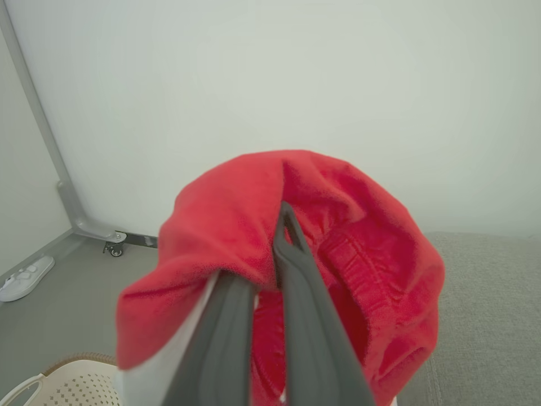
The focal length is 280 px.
What distance is the surface at (509, 268) from the camera at? Answer in a sentence.
=> In camera coordinates, the surface at (509, 268) has a depth of 341 mm.
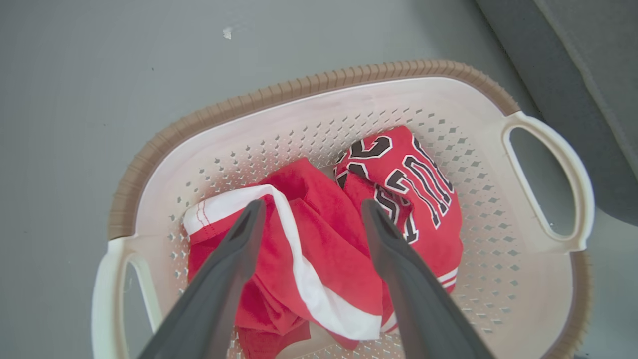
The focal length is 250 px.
What distance is the surface at (185, 84) from the camera at? Answer in a sentence.
=> In camera coordinates, the surface at (185, 84) has a depth of 308 mm.
